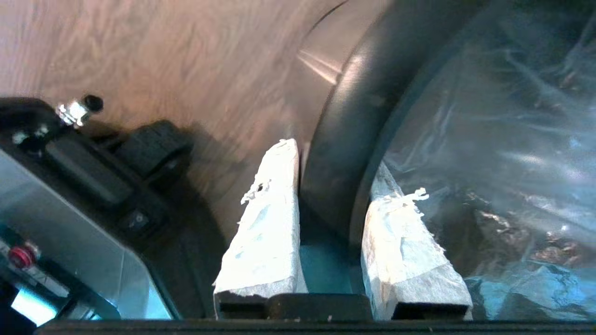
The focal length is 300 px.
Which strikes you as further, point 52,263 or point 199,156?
point 199,156

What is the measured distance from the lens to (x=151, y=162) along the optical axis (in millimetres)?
412

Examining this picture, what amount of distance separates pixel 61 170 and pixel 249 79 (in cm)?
26.3

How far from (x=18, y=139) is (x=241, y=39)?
0.948ft

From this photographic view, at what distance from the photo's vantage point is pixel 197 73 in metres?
0.468

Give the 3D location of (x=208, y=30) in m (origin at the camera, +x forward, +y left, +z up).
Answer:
(0.440, 0.134, 0.207)

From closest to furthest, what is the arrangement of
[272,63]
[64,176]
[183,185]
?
[64,176] → [272,63] → [183,185]

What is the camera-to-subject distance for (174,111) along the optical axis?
50.0cm

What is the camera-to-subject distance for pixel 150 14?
0.451m

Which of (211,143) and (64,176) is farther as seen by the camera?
(211,143)

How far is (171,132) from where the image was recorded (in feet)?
1.486

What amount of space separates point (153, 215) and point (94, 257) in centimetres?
7.0

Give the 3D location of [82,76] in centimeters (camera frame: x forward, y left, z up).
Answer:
(51.3, 37.5, 16.4)

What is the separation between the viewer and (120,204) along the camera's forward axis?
326mm

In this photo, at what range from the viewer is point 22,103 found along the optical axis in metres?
0.330

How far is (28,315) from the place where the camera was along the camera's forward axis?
0.370 m

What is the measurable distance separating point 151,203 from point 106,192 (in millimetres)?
50
